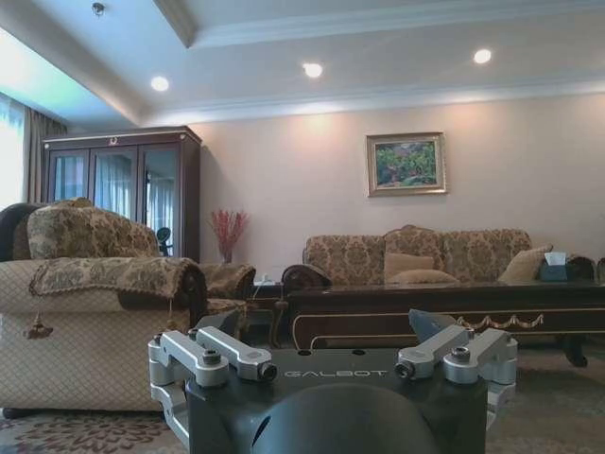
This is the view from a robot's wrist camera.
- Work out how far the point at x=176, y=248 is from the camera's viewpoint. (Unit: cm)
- 359.5 cm
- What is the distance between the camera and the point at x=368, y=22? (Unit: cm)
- 298.5 cm
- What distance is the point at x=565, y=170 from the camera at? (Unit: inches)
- 144.7 in
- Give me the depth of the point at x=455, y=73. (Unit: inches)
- 145.0 in
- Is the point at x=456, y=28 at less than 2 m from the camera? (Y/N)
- N
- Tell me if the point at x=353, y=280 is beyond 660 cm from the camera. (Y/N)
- N
